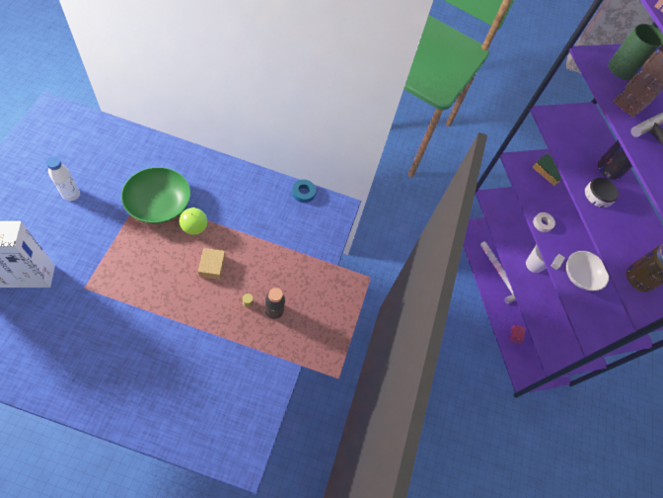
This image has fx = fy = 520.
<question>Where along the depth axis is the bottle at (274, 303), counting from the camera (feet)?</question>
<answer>3.8 ft</answer>
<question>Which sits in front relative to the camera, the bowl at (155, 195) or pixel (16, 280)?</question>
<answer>pixel (16, 280)</answer>
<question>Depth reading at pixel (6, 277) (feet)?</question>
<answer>3.8 ft</answer>
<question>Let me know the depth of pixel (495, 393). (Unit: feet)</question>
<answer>6.3 ft</answer>
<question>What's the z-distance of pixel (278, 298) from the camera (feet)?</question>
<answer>3.8 ft</answer>
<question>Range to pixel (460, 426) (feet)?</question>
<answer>6.0 ft</answer>
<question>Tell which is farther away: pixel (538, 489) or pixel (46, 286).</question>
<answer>pixel (538, 489)</answer>
